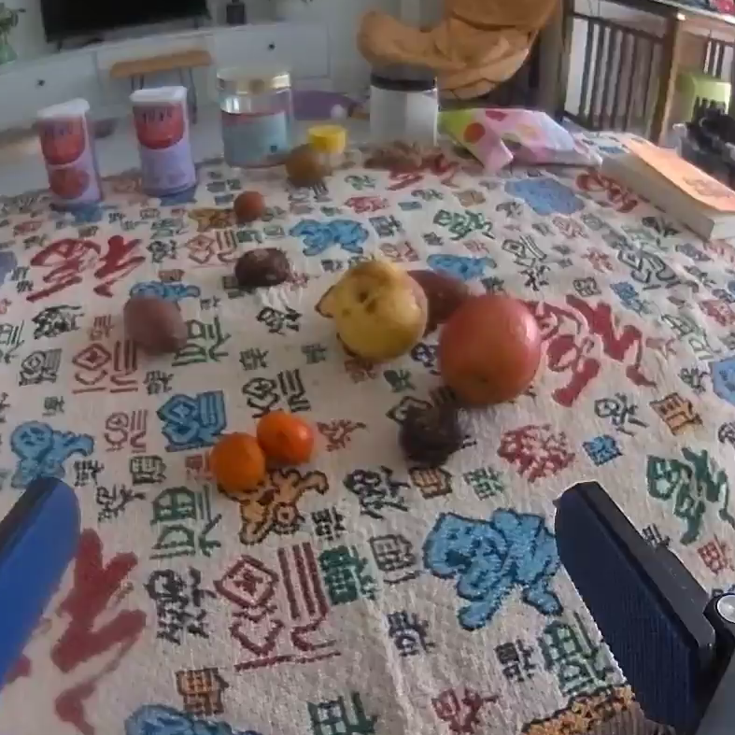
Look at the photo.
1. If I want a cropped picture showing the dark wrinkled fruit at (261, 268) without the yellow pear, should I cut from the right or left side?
right
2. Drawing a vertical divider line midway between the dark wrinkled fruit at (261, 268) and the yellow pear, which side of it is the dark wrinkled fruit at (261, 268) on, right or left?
left
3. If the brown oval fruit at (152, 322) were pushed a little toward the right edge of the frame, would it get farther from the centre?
no
